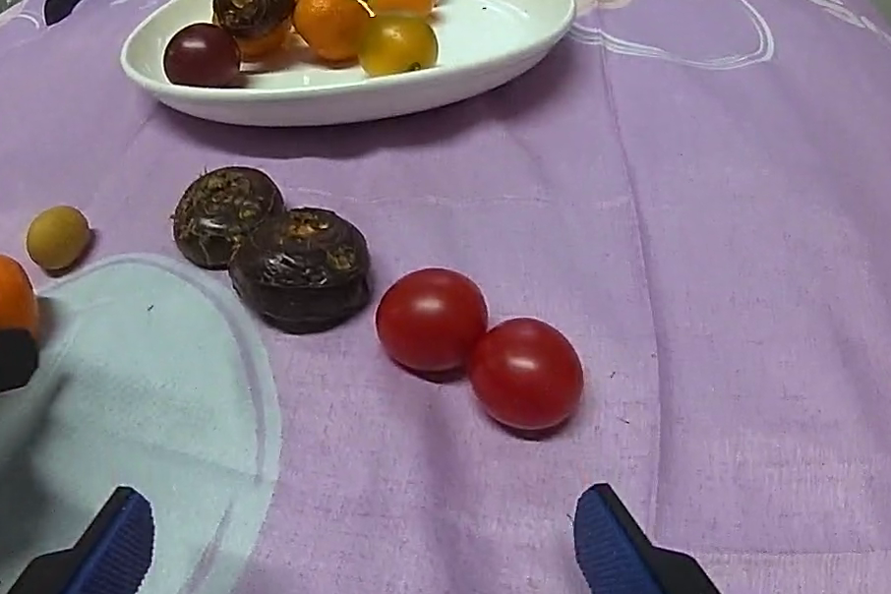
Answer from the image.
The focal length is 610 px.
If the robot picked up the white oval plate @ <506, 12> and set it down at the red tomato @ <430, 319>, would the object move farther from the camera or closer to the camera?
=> closer
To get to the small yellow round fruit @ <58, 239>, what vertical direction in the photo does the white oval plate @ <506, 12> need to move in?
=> down
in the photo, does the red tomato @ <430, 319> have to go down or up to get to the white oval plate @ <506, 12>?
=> up
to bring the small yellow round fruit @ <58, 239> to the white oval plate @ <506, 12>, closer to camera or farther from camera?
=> farther
